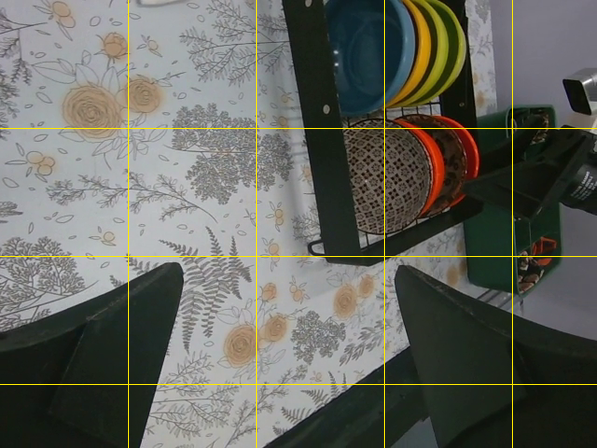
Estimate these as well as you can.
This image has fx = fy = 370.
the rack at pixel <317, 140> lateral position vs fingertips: 1 in to the right
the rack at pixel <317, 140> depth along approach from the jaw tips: 8 in
